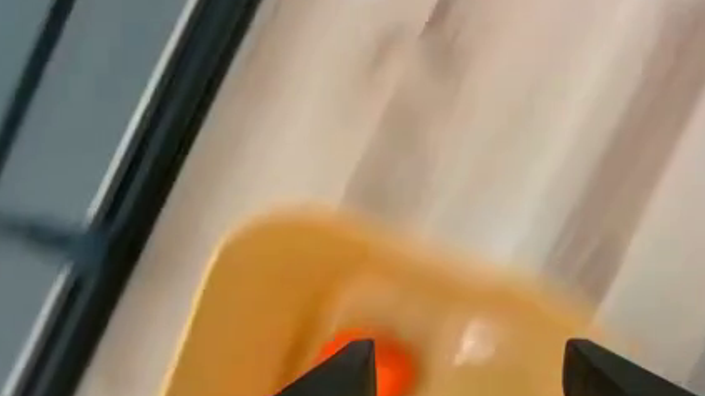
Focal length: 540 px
Q: Would you say the orange bin at (317, 277) is left or right of the gripper?
A: left
